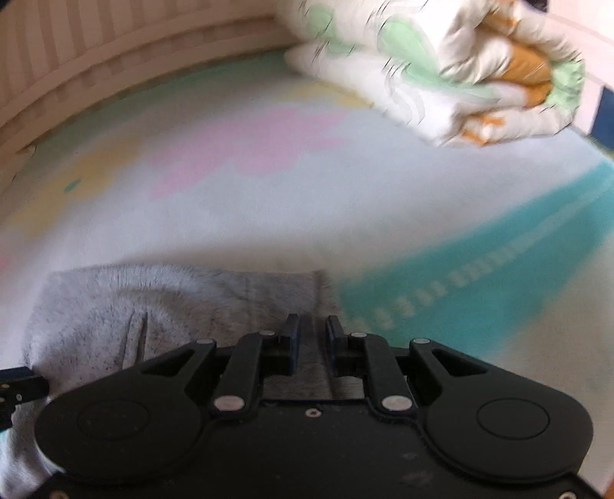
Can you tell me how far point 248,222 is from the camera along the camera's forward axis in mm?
302

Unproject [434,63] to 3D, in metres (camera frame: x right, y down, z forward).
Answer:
(0.164, -0.265, 0.308)

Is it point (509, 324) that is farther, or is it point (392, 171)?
point (392, 171)

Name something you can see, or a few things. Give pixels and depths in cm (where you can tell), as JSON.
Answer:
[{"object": "teal band", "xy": [499, 276]}, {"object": "striped wall", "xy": [96, 50]}, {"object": "pants", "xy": [154, 303]}, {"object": "rolled white quilt", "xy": [461, 77], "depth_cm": 31.6}]

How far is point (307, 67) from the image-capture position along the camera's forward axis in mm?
616

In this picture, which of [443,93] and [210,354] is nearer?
[210,354]

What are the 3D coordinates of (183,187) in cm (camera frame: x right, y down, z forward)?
(-18.2, -9.3, 36.1)

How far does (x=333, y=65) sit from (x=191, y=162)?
36.5cm

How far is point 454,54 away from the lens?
28.4 centimetres

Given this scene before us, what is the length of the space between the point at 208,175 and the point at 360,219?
22.6 centimetres

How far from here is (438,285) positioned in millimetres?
232

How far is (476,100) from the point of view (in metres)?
0.332

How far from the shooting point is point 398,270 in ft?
0.802

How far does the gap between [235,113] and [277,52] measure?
634 millimetres

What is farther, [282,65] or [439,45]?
[282,65]

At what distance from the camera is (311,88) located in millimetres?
579

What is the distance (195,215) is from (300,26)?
578 millimetres

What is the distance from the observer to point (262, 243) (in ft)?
0.903
